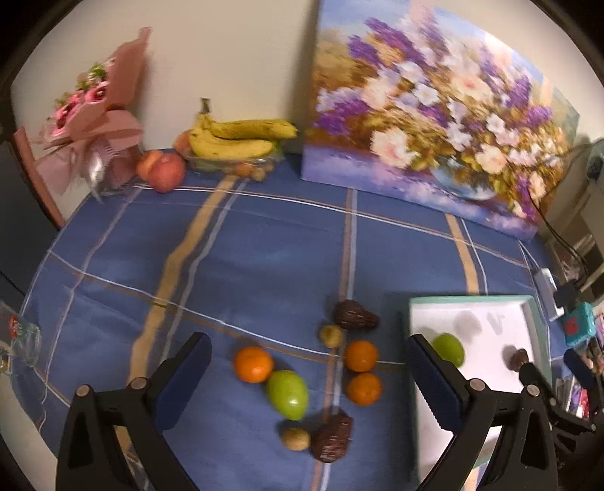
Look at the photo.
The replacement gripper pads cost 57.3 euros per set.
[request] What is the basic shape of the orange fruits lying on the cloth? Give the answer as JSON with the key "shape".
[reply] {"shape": "round"}
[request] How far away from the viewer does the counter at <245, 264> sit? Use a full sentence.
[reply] Measured from the camera, the counter at <245, 264> is 28.7 centimeters away.
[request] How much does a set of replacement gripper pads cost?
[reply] A set of replacement gripper pads costs 57.3 euros.
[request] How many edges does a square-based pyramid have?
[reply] A square-based pyramid has eight edges.
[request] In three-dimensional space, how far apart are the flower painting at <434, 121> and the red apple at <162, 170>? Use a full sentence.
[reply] A straight line from the flower painting at <434, 121> to the red apple at <162, 170> would be 46.9 centimeters long.
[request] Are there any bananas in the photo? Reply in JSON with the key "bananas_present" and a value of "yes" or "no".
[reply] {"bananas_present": "yes"}
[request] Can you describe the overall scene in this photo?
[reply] A table covered with a blue striped cloth holds scattered fruit, a bowl with bananas and a white tray with a pale green rim. A colorful picture of flowers stands at the back, and a wrapped bouquet is at the left. Dark gripper parts reach in from the bottom of the view.
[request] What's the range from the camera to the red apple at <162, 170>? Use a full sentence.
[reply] The photo places the red apple at <162, 170> at a depth of 33.0 centimeters.
